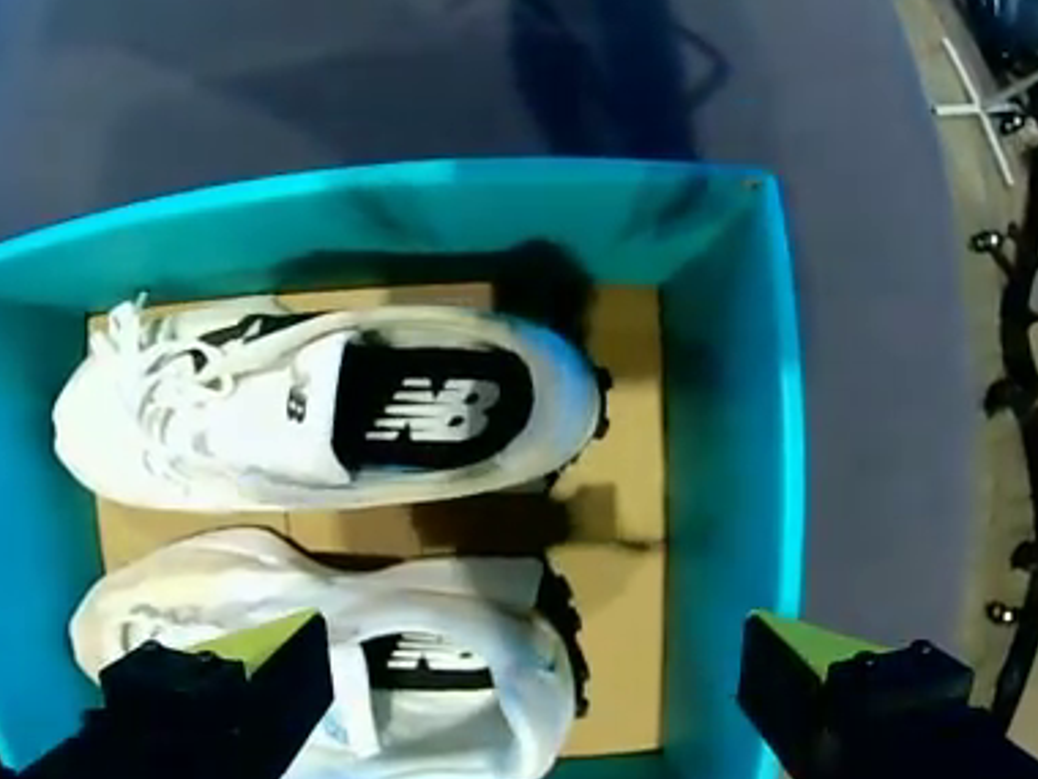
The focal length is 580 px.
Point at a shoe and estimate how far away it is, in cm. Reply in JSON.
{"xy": [249, 403], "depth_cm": 20.2}
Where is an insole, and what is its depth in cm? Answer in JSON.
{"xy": [419, 408], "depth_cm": 25.9}
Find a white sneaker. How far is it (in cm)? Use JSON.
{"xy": [454, 681], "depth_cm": 26.2}
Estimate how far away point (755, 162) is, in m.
0.316
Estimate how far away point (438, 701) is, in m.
0.259
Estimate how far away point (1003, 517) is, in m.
1.178
